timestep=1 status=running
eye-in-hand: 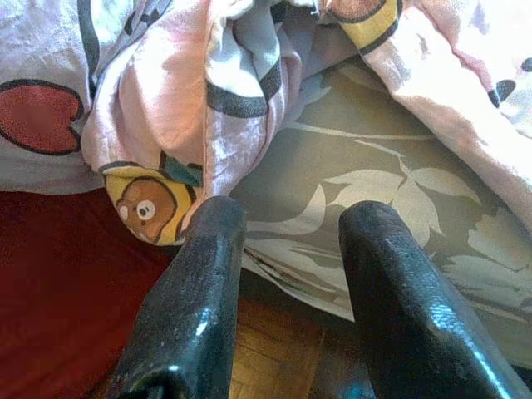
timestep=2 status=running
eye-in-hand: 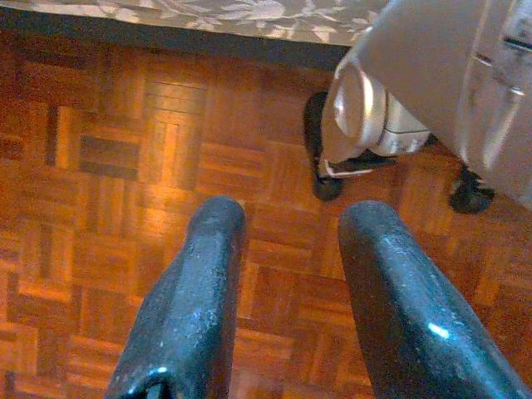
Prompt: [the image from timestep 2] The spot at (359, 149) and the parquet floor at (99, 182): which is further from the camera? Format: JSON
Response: {"value": "parquet floor at (99, 182)"}

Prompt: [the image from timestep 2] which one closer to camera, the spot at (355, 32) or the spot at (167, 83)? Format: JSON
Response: {"value": "spot at (355, 32)"}

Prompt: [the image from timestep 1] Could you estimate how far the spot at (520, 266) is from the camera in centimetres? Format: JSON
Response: {"value_cm": 18.1}

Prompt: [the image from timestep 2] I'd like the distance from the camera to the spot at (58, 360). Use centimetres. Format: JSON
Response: {"value_cm": 79.8}

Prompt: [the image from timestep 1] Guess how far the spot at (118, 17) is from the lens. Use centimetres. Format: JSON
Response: {"value_cm": 22.5}

